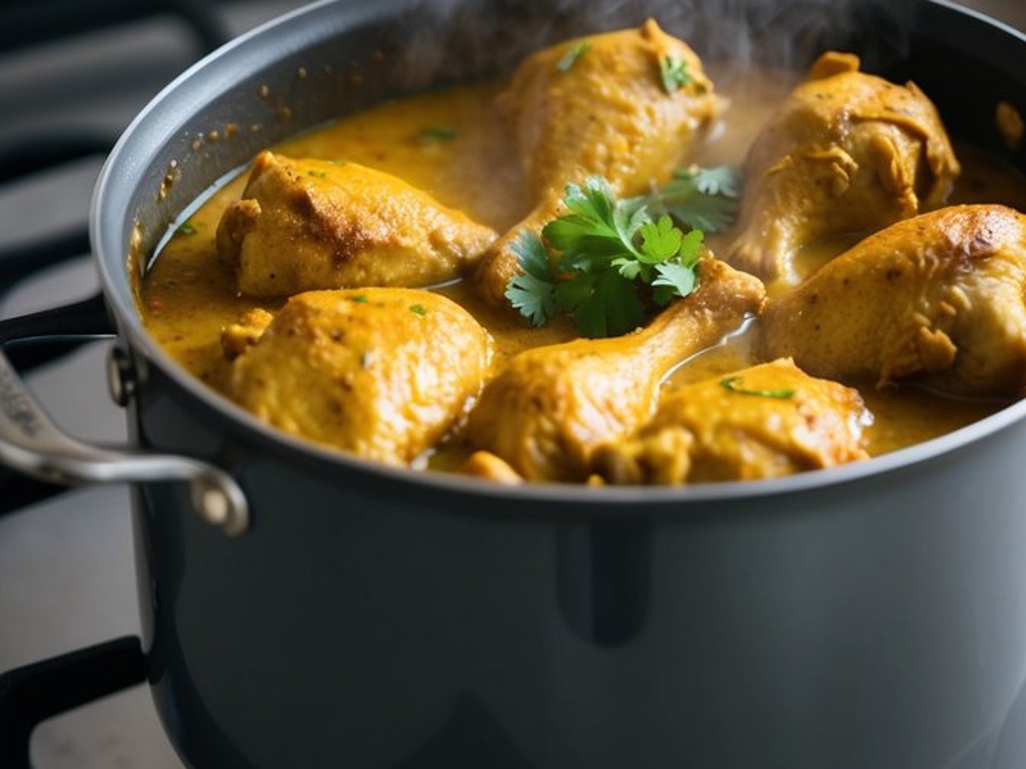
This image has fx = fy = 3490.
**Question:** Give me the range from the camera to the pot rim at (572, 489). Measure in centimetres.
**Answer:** Roughly 75.8 centimetres

